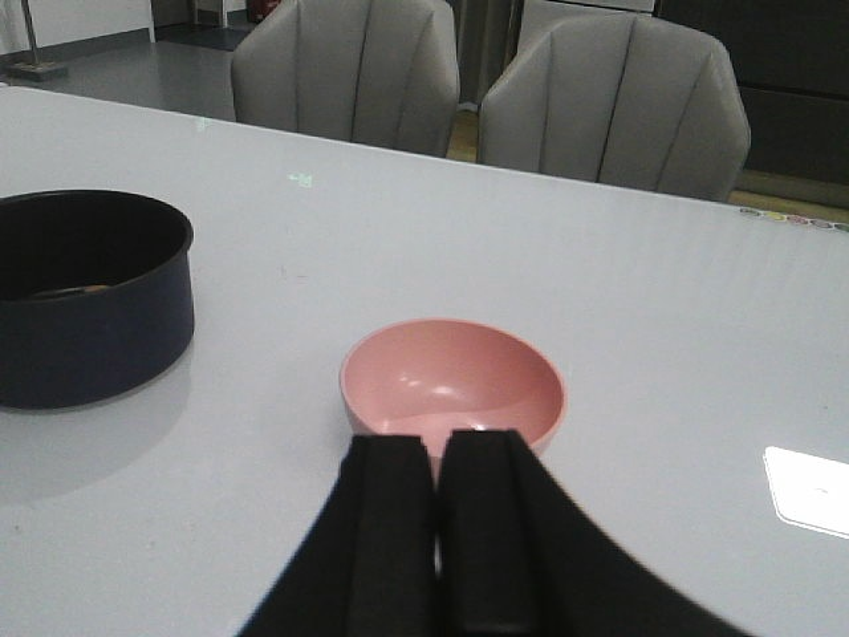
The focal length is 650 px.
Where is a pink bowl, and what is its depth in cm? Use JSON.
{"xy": [429, 377], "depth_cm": 44.4}
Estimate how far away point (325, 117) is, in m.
1.384
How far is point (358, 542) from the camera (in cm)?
8.5
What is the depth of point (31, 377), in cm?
40.1
